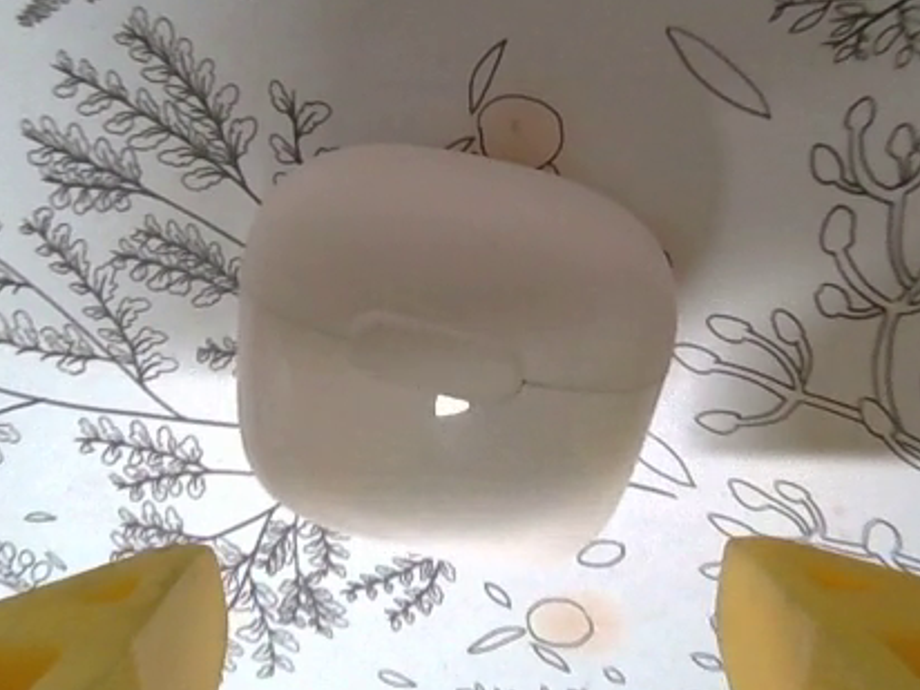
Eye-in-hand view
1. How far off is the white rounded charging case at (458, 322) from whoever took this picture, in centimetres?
8.7
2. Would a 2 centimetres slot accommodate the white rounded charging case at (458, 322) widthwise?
no
